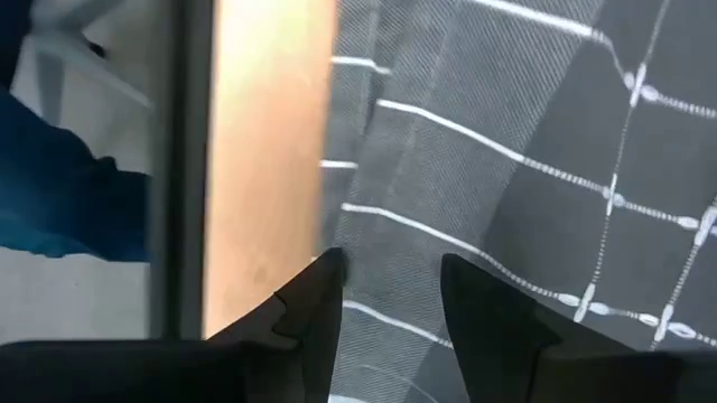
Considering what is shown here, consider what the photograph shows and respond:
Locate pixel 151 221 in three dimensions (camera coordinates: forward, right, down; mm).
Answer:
(119, -69, 6)

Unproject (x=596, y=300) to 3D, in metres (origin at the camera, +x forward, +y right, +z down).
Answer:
(0.111, 0.074, 0.030)

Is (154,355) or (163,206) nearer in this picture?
(154,355)

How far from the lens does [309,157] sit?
0.369 feet

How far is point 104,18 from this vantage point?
89.5 centimetres

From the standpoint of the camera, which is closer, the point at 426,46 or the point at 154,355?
the point at 154,355

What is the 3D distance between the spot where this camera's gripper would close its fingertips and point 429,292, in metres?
0.014

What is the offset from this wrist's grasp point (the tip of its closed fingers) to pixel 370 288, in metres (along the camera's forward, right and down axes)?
(0.001, -0.007, 0.007)

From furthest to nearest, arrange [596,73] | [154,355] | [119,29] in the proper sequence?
1. [119,29]
2. [596,73]
3. [154,355]

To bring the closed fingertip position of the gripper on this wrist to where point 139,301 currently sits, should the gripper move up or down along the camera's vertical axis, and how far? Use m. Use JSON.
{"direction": "down", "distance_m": 0.255}

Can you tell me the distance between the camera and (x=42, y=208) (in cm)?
41.3

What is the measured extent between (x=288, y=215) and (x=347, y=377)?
56 mm

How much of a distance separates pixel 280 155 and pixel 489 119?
0.209 ft

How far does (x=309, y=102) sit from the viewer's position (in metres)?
0.110

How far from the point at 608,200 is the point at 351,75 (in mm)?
86

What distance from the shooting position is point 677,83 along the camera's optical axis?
10.3 centimetres

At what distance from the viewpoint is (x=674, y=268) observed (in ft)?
0.358

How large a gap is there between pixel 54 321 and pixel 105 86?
0.677 meters

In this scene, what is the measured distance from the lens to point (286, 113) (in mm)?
112

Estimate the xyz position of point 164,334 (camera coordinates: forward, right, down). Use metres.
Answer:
(0.123, -0.067, 0.045)

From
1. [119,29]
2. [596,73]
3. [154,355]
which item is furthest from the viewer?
[119,29]

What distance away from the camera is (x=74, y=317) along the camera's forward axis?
1009 millimetres

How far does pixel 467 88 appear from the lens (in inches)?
4.08

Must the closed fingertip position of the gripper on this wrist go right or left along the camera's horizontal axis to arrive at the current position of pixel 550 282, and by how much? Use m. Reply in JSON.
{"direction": "right", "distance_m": 0.048}

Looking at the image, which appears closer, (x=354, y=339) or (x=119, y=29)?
(x=354, y=339)

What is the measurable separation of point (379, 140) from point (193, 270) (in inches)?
2.95

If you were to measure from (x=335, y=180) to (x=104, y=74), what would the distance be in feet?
3.055
